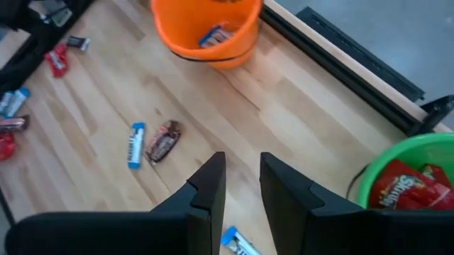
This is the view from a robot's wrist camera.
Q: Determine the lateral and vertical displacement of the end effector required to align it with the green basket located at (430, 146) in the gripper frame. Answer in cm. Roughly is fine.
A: 21 to the right, 5 down
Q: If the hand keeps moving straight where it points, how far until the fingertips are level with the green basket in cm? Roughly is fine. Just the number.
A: 13
